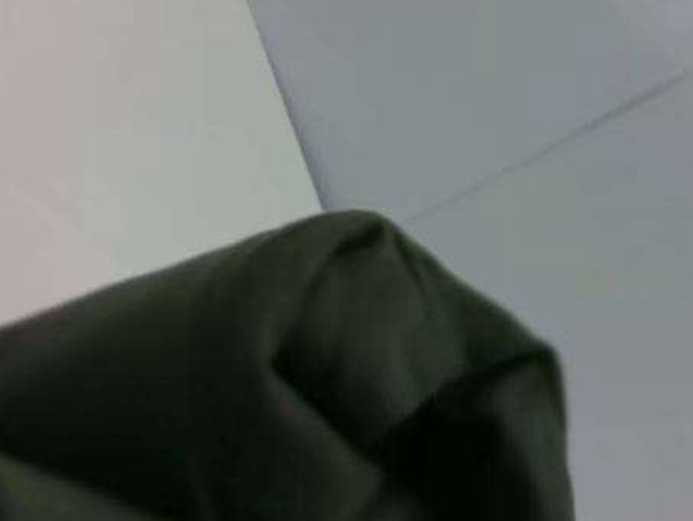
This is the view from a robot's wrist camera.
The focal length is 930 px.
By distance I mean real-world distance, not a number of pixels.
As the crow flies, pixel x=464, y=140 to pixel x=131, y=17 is 0.350m.
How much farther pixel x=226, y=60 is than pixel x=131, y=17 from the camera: 0.201m.
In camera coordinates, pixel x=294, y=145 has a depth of 0.915m.
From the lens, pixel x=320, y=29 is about 0.979m away.
